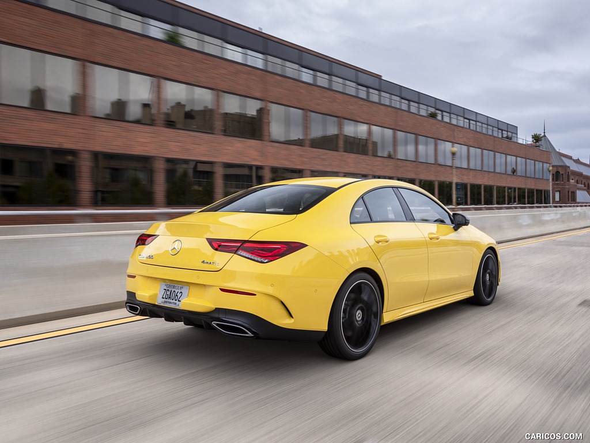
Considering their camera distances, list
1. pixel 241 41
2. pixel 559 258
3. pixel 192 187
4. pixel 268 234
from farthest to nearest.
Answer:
pixel 241 41 → pixel 192 187 → pixel 559 258 → pixel 268 234

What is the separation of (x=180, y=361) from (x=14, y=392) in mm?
1201

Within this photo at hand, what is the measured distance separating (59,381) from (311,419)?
1.95 metres

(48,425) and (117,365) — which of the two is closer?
(48,425)

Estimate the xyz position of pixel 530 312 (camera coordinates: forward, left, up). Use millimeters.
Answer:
(6090, -2803, -1081)

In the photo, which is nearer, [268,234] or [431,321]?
[268,234]

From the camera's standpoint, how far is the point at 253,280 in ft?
12.1

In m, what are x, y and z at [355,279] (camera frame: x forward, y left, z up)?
(4.23, -0.50, -0.48)

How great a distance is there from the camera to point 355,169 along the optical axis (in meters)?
36.4

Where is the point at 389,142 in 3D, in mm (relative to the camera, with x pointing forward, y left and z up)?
(40188, -7449, 6181)

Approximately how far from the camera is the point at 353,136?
119ft

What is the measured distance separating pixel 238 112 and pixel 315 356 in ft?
81.7

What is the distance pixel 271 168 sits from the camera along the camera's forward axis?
2978 cm

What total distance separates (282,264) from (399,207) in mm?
1977

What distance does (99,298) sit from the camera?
637 cm

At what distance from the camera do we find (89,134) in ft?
71.3

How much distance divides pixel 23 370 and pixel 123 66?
2126 centimetres

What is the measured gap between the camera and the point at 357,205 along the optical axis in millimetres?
4645

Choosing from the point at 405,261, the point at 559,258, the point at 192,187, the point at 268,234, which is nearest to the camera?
the point at 268,234

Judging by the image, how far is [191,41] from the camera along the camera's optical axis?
26.3m

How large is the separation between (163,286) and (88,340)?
4.51ft

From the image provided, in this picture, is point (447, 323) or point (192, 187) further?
point (192, 187)

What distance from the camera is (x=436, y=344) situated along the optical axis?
4.72 metres
